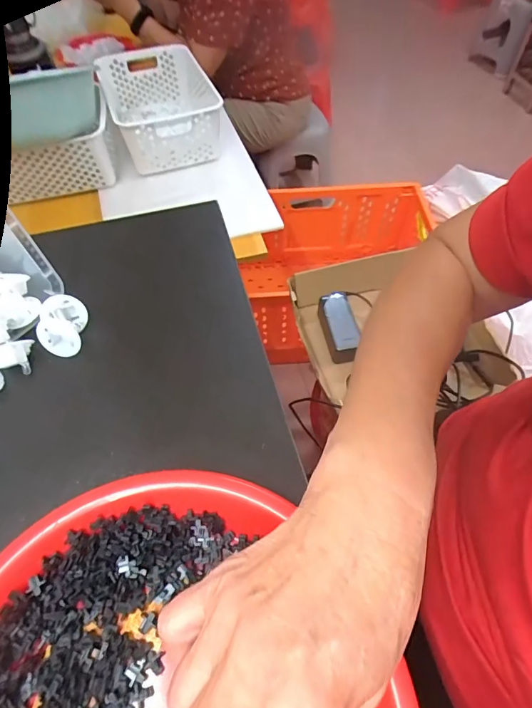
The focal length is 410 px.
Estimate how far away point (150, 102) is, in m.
0.847
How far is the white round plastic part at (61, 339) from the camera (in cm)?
31.9
